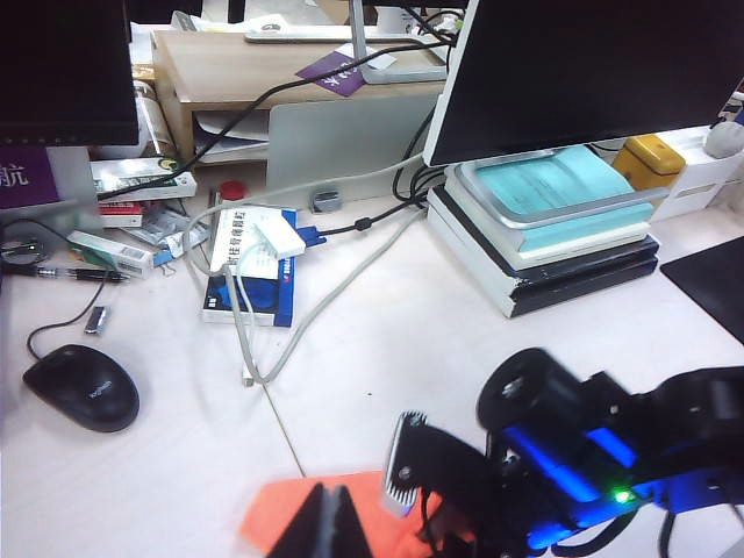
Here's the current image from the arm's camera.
The distance of the black mouse seen at (x=80, y=387) from the blue box seen at (x=250, y=290) is about 196 millimeters.
From the lens, the monitor is about 582 millimeters away.
The black mouse has a depth from the camera of 468 millimeters.
The length of the black mouse is about 106 millimeters.
Measured from the camera, the blue box is 602 millimeters away.
